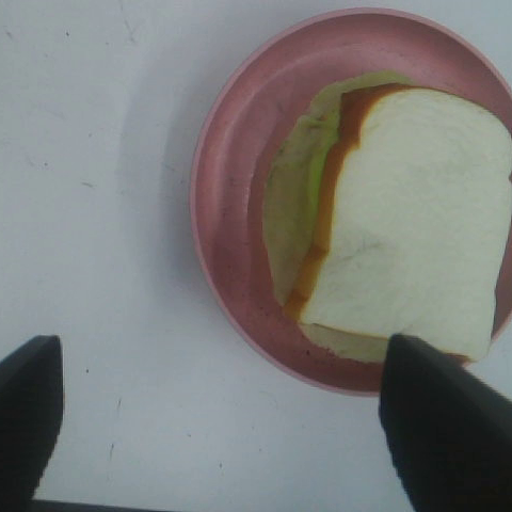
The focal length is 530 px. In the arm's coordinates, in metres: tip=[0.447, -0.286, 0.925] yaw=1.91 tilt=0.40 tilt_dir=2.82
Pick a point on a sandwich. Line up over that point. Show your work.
Sandwich: at (413, 225)
Going straight down, the gripper lands at: (137, 277)
Offset right in the image ~ 0.133 m
Offset up in the image ~ 0.028 m
Image right, in the arm's axes = (cos(yaw), sin(yaw)) = (cos(1.91), sin(1.91)) = (-0.333, 0.943)
Image up, in the arm's axes = (-sin(yaw), cos(yaw)) = (-0.943, -0.333)
Move = offset right * image right + offset up * image up = 0.133 * (-0.333, 0.943) + 0.028 * (-0.943, -0.333) = (-0.071, 0.116) m
New position = tip + move = (0.447, -0.286) + (-0.071, 0.116) = (0.376, -0.170) m
Distance to move = sqrt((-0.071)**2 + 0.116**2) = 0.136 m
Already lined up (within 0.02 m)? 0.136 >= 0.02, so no
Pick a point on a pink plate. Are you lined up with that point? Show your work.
Pink plate: at (236, 181)
Going straight down, the gripper lands at: (137, 277)
Offset right in the image ~ 0.054 m
Offset up in the image ~ 0.052 m
Image right, in the arm's axes = (cos(yaw), sin(yaw)) = (cos(1.91), sin(1.91)) = (-0.333, 0.943)
Image up, in the arm's axes = (-sin(yaw), cos(yaw)) = (-0.943, -0.333)
Move = offset right * image right + offset up * image up = 0.054 * (-0.333, 0.943) + 0.052 * (-0.943, -0.333) = (-0.067, 0.034) m
New position = tip + move = (0.447, -0.286) + (-0.067, 0.034) = (0.380, -0.252) m
Distance to move = sqrt((-0.067)**2 + 0.034**2) = 0.075 m
Lined up (within 0.02 m)? 0.075 >= 0.02, so no
